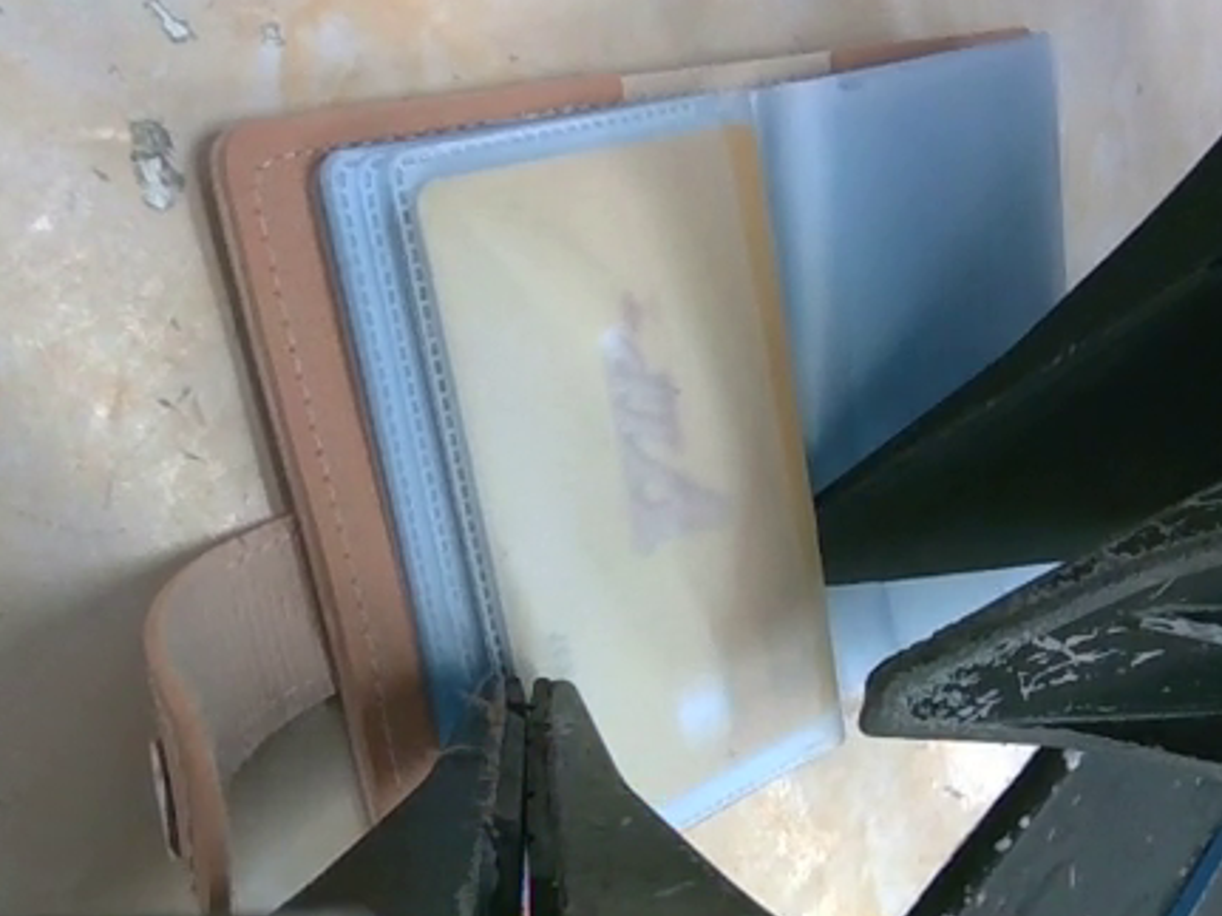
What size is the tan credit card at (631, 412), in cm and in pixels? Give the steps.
Real span ~ 8.5 cm
Edge pixels: (582, 154), (702, 781)
Span in pixels = sqrt((702 - 582)**2 + (781 - 154)**2) = 638 px
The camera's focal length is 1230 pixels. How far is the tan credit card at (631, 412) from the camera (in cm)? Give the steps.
Depth = focal length * real span / span in pixels = 1230 * 8.5 / 638 = 16.4 cm
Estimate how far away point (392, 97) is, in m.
0.145
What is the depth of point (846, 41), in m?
0.197
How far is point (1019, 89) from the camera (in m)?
0.207
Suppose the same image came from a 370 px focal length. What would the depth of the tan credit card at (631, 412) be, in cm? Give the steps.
Depth = focal length * real span / span in pixels = 370 * 8.5 / 638 = 4.9 cm
